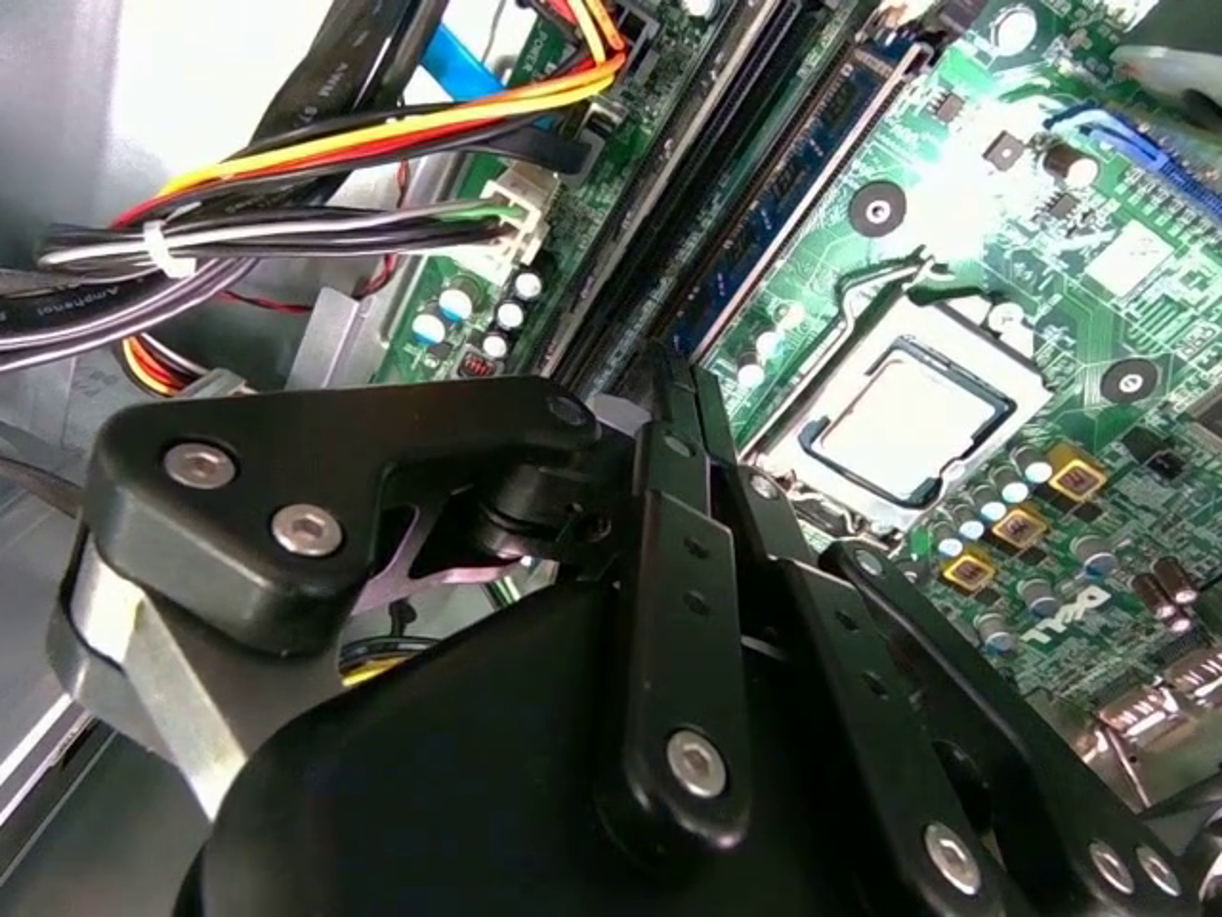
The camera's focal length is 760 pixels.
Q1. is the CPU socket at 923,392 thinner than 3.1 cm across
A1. no

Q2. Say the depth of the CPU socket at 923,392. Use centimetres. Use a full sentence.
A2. From the lens, the CPU socket at 923,392 is about 17.8 cm away.

